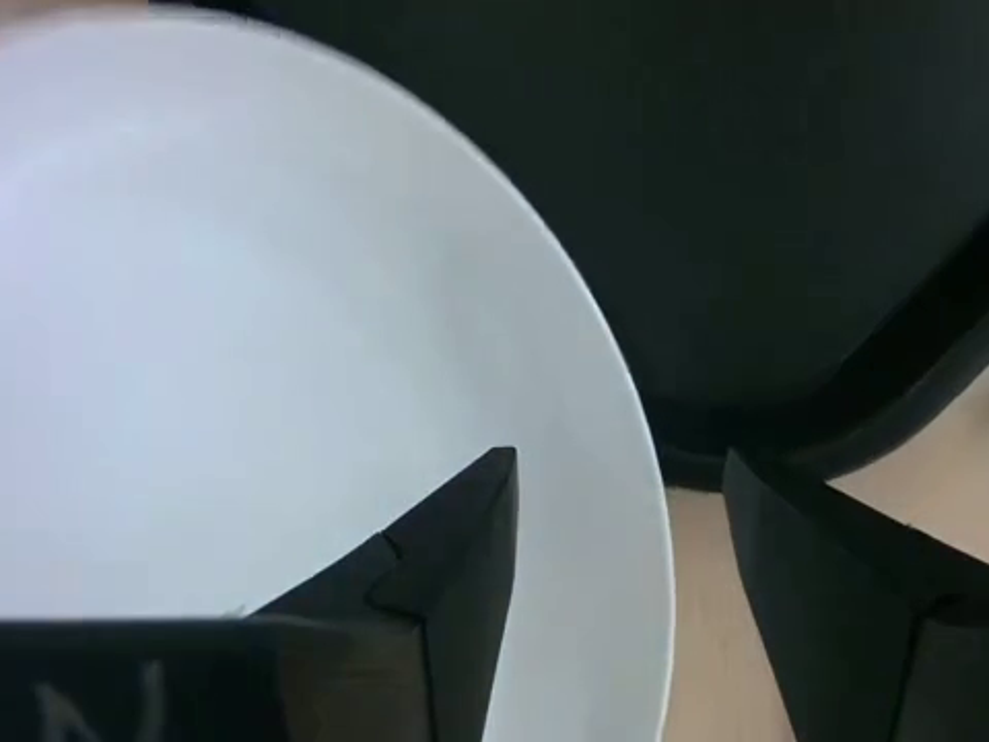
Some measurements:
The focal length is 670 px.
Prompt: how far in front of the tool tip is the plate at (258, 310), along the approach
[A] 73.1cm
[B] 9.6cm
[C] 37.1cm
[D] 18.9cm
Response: B

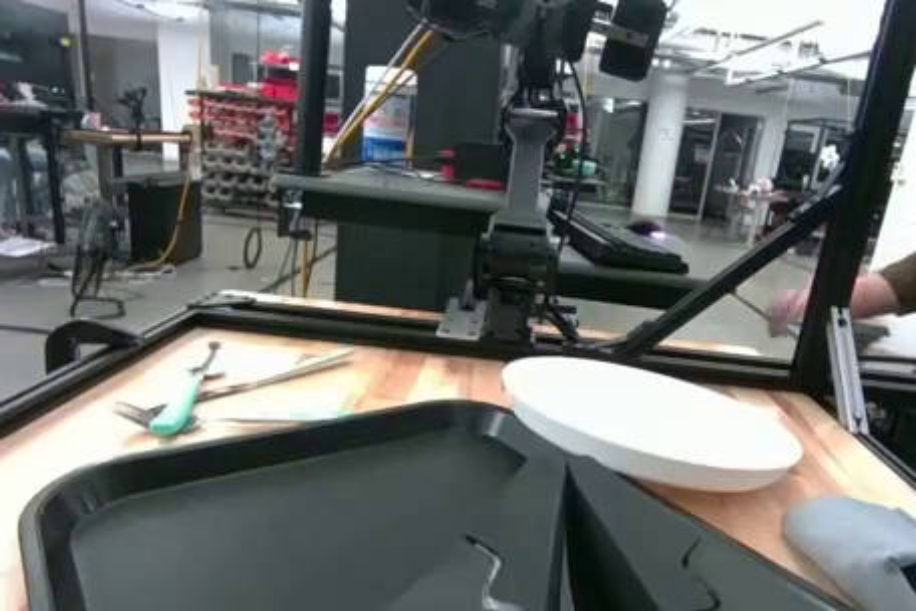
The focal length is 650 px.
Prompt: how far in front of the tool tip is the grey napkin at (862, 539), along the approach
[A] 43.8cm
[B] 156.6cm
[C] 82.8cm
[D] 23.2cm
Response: D

